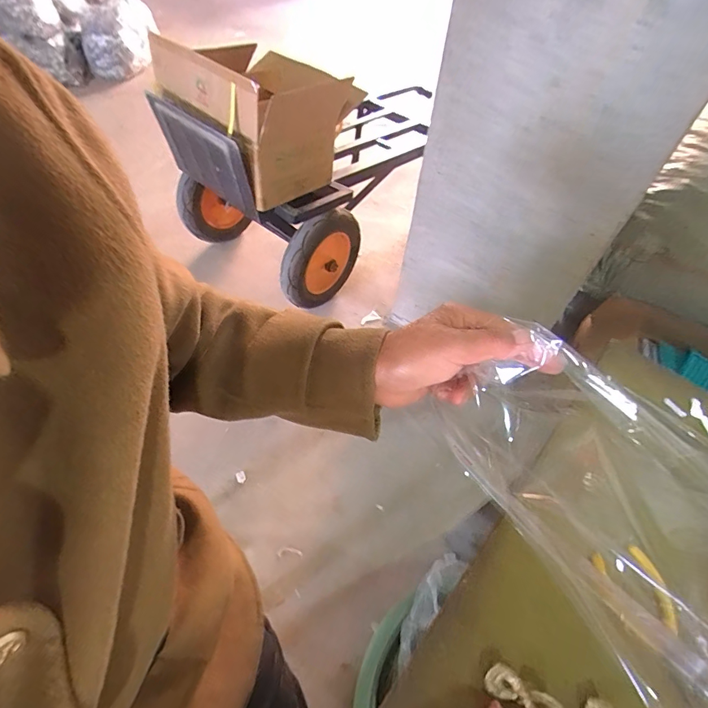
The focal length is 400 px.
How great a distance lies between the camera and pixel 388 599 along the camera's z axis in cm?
93.2

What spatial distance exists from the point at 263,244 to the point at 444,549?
4.122 feet

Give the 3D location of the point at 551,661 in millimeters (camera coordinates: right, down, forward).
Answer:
(152, 236, 310)

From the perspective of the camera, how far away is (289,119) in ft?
3.818

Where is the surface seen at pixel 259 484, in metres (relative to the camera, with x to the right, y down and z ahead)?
(-0.250, 0.346, 1.071)

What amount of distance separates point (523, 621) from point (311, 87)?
1.267 m

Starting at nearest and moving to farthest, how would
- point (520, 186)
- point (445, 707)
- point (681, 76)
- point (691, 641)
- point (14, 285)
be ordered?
point (14, 285) → point (691, 641) → point (445, 707) → point (681, 76) → point (520, 186)

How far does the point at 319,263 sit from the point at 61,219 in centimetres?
110.6

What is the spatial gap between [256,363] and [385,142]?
140.3 centimetres

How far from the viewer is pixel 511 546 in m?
0.347

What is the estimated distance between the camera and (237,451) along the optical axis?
1.104m

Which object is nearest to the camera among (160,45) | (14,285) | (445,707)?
(14,285)

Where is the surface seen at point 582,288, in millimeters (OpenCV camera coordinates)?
(627, -179, 1108)

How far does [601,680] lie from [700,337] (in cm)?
108.4

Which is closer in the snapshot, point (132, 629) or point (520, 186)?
point (132, 629)

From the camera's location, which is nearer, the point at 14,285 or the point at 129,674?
the point at 14,285

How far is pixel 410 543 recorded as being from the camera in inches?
39.50

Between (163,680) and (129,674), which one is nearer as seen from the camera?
(129,674)

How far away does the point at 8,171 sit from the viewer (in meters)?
0.162

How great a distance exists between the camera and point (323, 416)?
1.061 feet

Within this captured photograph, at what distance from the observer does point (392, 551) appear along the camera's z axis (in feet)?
3.272

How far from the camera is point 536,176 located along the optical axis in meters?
0.794

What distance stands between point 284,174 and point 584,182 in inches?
25.68
